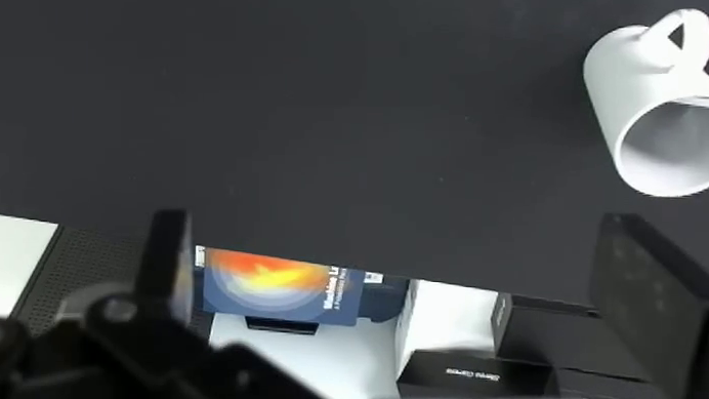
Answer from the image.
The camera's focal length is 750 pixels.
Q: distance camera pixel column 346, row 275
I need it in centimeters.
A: Roughly 111.1 cm.
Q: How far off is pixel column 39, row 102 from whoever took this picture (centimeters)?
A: Roughly 67.3 cm.
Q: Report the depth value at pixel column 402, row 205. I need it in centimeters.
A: Roughly 73.9 cm.
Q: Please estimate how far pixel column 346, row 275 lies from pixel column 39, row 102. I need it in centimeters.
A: Roughly 55.9 cm.
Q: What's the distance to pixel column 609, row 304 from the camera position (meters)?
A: Roughly 0.164 m.
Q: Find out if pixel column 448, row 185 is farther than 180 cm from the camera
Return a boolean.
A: False
